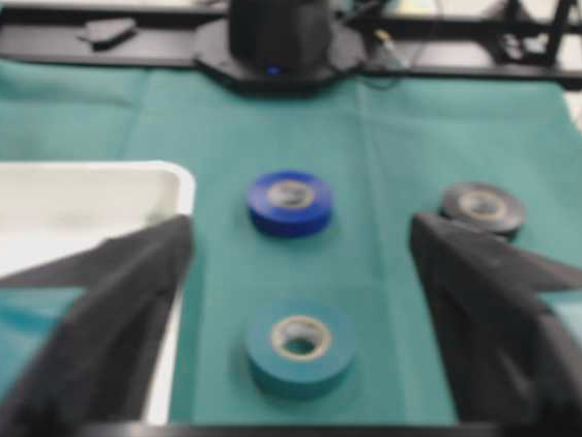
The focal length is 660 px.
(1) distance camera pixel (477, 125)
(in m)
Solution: Depth: 0.71 meters.
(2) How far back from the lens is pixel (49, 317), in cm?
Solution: Roughly 10 centimeters from the viewpoint.
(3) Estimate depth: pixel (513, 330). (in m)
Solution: I'd say 0.10 meters.
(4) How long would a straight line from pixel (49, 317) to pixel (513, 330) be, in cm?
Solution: Roughly 7 centimeters.
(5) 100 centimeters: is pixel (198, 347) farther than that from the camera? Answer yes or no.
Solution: No.
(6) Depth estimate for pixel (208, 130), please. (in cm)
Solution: Roughly 69 centimeters.
